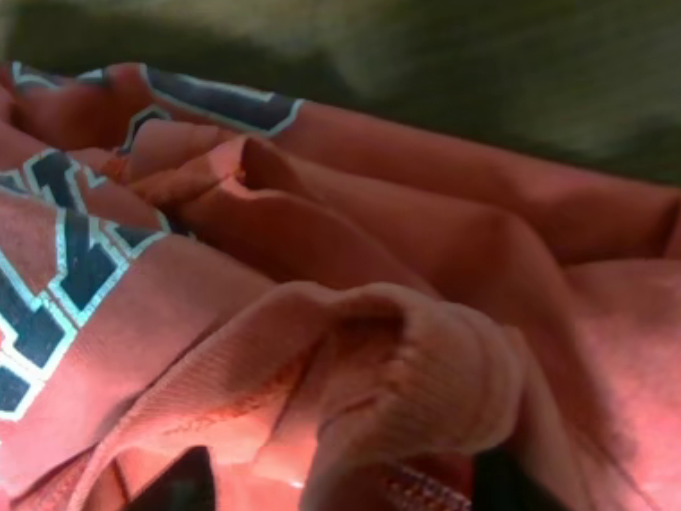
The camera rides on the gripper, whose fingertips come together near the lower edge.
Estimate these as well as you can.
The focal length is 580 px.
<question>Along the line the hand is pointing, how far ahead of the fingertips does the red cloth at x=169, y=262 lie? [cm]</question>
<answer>roughly 2.5cm</answer>
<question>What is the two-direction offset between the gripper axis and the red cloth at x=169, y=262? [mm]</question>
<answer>left 31mm, up 30mm</answer>
